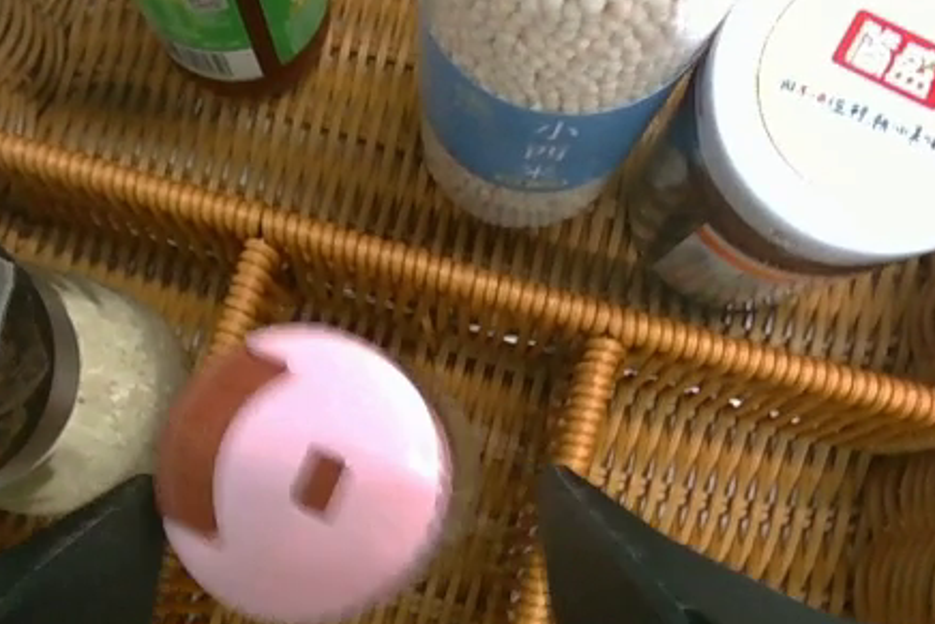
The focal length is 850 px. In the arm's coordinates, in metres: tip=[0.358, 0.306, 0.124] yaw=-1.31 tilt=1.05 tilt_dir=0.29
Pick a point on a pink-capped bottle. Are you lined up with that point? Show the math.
Pink-capped bottle: at (309, 479)
Going straight down, the gripper lands at: (351, 489)
Gap right in the picture ≈ -0.005 m
Gap up in the picture ≈ 0.000 m
Picture right, in the arm's axes = (cos(yaw), sin(yaw)) = (cos(-1.31), sin(-1.31)) = (0.258, -0.966)
Picture up, in the arm's axes = (-sin(yaw), cos(yaw)) = (0.966, 0.258)
Move = gap right · picture right + gap up · picture up = -0.005 · (0.258, -0.966) + 0.000 · (0.966, 0.258) = (-0.001, 0.005) m
New position = tip + move = (0.358, 0.306) + (-0.001, 0.005) = (0.357, 0.311) m
Length of the move = √((-0.001)² + 0.005²) = 0.005 m
Lined up (within 0.02 m)? 0.005 < 0.02, so yes
